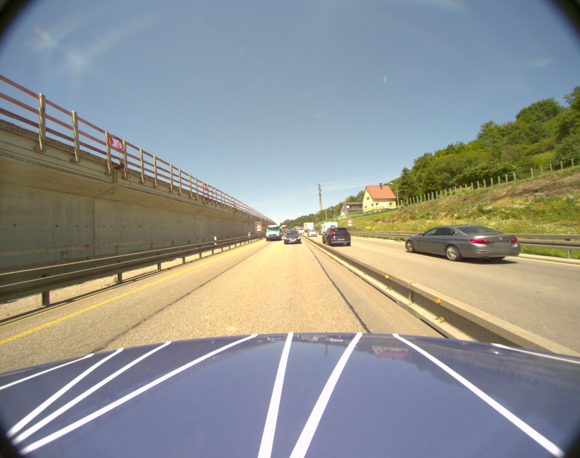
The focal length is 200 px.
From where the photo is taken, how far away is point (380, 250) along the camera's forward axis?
44.5ft

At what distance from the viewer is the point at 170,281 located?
7.11 metres

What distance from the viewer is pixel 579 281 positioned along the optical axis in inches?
212

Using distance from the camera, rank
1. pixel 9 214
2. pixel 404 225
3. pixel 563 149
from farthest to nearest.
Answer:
pixel 563 149
pixel 404 225
pixel 9 214

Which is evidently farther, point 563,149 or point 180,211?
point 563,149

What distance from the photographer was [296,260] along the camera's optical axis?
35.2 ft

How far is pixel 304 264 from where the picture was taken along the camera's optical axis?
9.39 m

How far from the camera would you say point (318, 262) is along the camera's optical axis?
9.73 m

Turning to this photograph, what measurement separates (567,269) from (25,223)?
60.2 feet

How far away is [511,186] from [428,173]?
3801 cm

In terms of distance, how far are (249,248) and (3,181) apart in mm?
13998

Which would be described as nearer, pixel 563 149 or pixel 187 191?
pixel 187 191

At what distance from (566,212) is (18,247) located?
93.6 ft

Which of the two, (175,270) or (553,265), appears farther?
(175,270)

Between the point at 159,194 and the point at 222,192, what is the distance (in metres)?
11.6

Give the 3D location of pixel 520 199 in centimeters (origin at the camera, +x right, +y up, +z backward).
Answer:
(2046, 287, -1820)

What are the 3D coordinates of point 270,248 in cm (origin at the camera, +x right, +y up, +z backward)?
(-186, -155, -1852)

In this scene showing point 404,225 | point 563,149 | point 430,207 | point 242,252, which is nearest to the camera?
point 242,252

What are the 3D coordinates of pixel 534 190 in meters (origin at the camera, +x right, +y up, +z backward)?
(21.15, 3.56, -17.67)

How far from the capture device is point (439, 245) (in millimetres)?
8847

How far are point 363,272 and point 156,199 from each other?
509 inches

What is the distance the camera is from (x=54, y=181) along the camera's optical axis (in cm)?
745

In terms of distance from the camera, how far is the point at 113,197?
1023 cm
